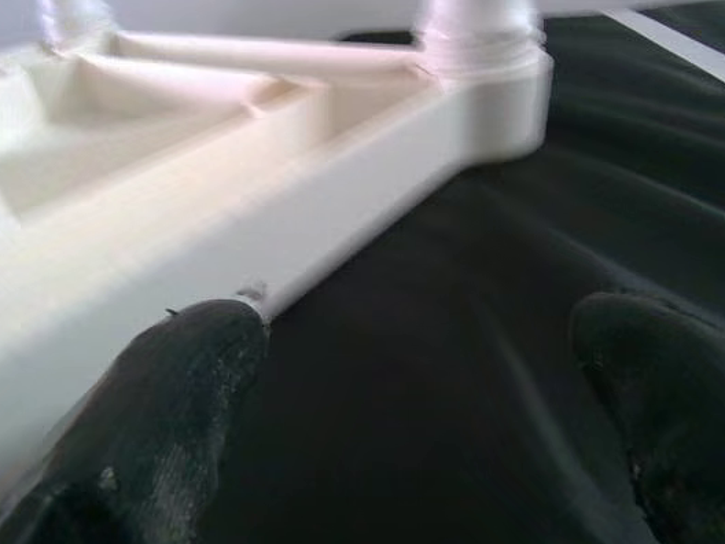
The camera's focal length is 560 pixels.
**How far back from the lens is the spot at pixel (724, 519), in cm? Round it. Answer in JSON.**
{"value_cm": 6}

**is the spot at pixel (198, 432) behind the spot at pixel (47, 50) depth-wise
Answer in JSON.**
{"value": false}

**Give me the depth of the spot at pixel (640, 408). Give it in cm. Round it. Answer in JSON.**
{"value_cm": 8}

**Camera distance of the spot at pixel (718, 128), in cm? Round it. Answer in JSON.**
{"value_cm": 25}

